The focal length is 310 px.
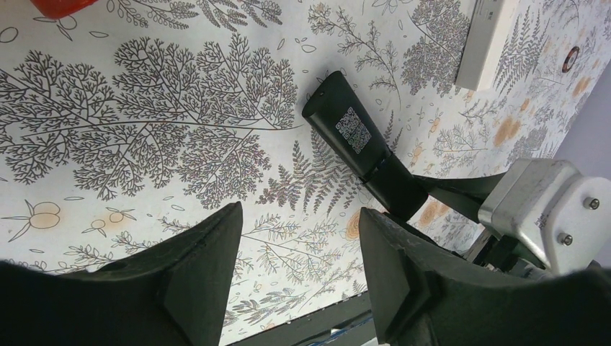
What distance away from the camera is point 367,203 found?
0.317 meters

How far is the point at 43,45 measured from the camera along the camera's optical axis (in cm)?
12.3

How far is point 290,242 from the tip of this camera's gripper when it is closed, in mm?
128

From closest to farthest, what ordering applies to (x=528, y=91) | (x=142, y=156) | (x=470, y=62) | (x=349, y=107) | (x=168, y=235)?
(x=142, y=156), (x=168, y=235), (x=349, y=107), (x=470, y=62), (x=528, y=91)

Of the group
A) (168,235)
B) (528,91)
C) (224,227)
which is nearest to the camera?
(224,227)

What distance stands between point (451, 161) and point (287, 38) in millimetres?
291

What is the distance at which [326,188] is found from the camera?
0.875ft

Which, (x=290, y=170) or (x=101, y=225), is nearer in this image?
(x=101, y=225)

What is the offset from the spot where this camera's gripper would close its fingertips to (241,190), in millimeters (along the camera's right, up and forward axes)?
(-43, 9, 65)

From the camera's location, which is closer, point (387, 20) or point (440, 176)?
point (387, 20)

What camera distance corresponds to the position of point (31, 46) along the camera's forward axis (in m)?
0.121

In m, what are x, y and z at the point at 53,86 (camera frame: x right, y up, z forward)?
(-0.108, 0.038, 0.130)

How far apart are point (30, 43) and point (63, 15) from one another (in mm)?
28

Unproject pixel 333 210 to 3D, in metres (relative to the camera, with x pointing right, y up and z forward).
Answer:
(0.025, -0.032, 0.288)

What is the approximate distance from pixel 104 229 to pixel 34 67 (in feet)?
0.283

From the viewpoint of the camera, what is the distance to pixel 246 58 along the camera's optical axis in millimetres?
175

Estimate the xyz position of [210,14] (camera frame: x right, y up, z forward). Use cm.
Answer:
(-4.9, 8.1, 15.4)

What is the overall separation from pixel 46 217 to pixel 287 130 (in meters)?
0.141

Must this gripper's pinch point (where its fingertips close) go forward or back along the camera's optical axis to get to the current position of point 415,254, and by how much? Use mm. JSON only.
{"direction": "back", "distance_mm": 62}

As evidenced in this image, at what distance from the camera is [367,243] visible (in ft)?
0.435

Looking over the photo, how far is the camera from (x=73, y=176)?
0.149 m

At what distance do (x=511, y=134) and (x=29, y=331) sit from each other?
57.1cm

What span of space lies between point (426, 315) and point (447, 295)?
14 mm

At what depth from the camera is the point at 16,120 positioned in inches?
5.05

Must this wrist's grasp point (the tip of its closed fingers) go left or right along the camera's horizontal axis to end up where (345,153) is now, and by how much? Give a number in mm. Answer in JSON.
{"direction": "right", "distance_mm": 31}

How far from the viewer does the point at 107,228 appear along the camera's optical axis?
0.558ft
